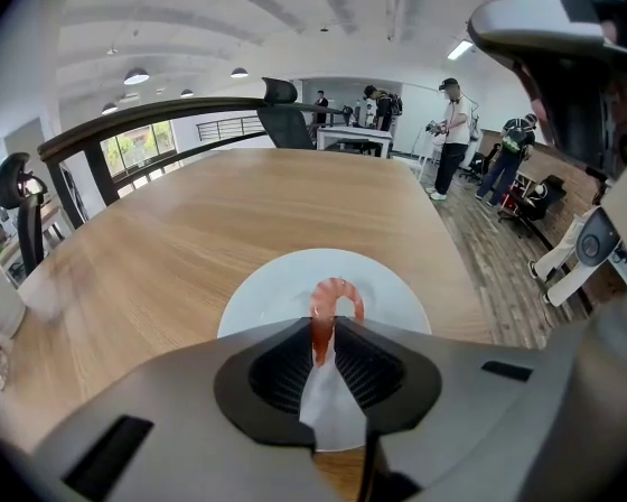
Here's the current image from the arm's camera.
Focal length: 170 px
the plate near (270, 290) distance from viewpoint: 5.5 inches.
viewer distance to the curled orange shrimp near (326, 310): 4.0 inches.
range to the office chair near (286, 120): 37.0 inches.
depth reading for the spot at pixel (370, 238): 8.0 inches.
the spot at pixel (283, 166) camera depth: 17.0 inches.
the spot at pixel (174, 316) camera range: 4.8 inches.
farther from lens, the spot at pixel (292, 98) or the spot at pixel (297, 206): The spot at pixel (292, 98).
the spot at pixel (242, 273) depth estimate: 6.3 inches.
